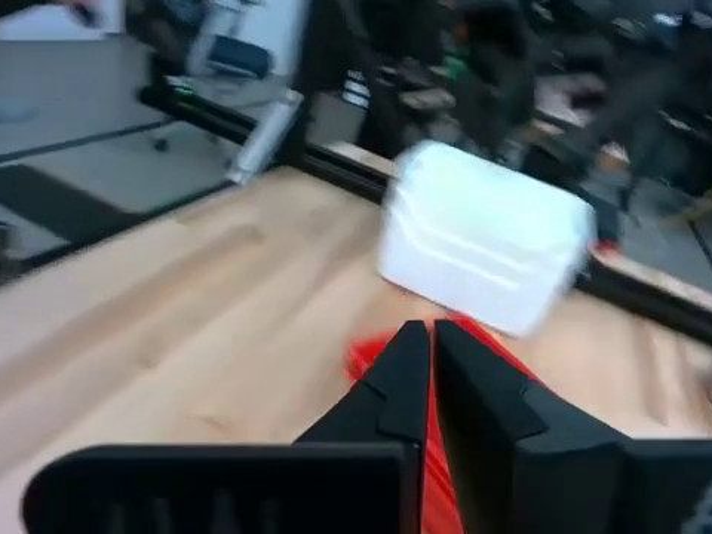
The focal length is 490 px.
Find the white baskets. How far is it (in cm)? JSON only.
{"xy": [484, 254], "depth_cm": 45.3}
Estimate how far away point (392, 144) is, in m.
0.617
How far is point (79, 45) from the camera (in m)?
3.338
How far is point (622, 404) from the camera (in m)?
0.449
